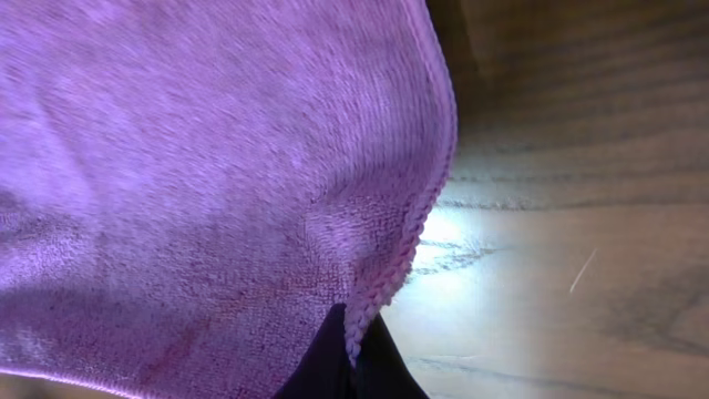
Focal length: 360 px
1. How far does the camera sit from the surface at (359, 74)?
Approximately 10.3 cm.
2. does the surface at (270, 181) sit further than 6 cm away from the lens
yes
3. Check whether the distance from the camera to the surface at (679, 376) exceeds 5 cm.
yes
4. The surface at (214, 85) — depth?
I'd estimate 11.8 cm.
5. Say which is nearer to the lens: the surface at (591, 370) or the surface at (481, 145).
The surface at (481, 145) is closer to the camera.
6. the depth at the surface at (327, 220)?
Roughly 11.3 cm from the viewpoint.
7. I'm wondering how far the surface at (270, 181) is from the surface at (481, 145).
Looks like 7.0 cm.
